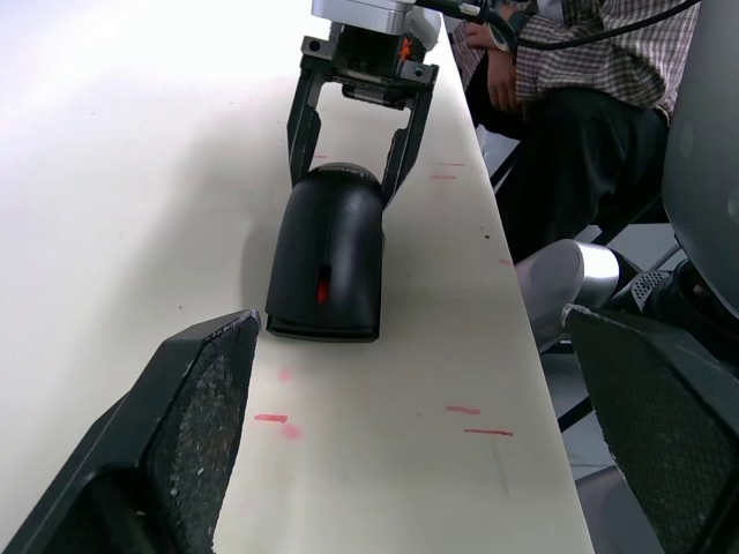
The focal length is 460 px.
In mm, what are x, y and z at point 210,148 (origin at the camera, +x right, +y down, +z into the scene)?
(-119, -96, 340)

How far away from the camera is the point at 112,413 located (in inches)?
2.45

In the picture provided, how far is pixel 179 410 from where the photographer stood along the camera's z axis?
0.063 m

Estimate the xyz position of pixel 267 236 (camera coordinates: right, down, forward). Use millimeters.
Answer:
(-62, -24, 277)

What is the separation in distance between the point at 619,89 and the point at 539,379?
0.805 metres

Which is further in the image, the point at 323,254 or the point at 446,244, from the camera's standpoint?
the point at 446,244

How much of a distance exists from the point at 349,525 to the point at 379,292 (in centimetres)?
11.3

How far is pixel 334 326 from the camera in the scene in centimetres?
22.2

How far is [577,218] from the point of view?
0.871m

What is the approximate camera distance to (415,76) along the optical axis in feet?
0.816

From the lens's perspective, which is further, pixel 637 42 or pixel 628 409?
pixel 637 42

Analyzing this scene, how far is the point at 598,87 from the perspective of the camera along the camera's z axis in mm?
826

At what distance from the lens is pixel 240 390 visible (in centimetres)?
8.9

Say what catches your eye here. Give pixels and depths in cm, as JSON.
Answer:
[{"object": "person", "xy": [577, 104], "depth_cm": 82.0}]

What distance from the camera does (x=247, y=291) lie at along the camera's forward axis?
0.246 meters

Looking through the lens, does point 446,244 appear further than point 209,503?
Yes

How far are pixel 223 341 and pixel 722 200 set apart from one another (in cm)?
27.4

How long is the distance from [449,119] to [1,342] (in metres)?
0.365
